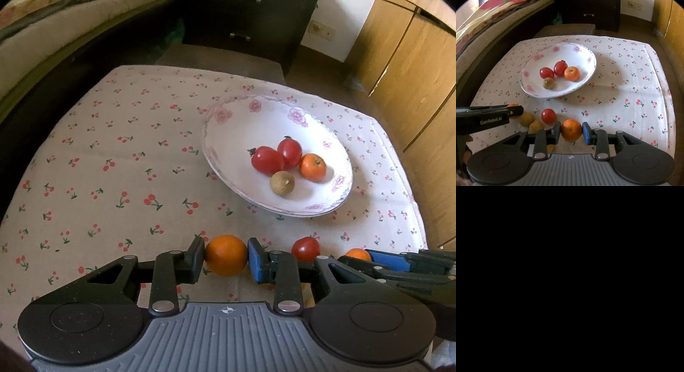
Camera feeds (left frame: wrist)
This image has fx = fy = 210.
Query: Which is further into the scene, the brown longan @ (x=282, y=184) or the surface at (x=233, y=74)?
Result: Given the brown longan @ (x=282, y=184) and the surface at (x=233, y=74), the farther one from the lens is the surface at (x=233, y=74).
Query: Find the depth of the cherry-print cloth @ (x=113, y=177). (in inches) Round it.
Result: In this image, the depth of the cherry-print cloth @ (x=113, y=177) is roughly 8 inches.
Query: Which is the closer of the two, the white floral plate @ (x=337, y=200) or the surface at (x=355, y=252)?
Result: Looking at the white floral plate @ (x=337, y=200) and the surface at (x=355, y=252), the camera sits closer to the surface at (x=355, y=252).
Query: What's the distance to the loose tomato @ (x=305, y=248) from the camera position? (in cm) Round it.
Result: From the lens, the loose tomato @ (x=305, y=248) is about 18 centimeters away.
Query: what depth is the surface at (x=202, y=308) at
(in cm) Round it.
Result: Measured from the camera, the surface at (x=202, y=308) is 6 centimeters away.
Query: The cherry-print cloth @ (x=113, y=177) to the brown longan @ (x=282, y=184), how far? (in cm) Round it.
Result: The distance from the cherry-print cloth @ (x=113, y=177) to the brown longan @ (x=282, y=184) is 17 centimeters.
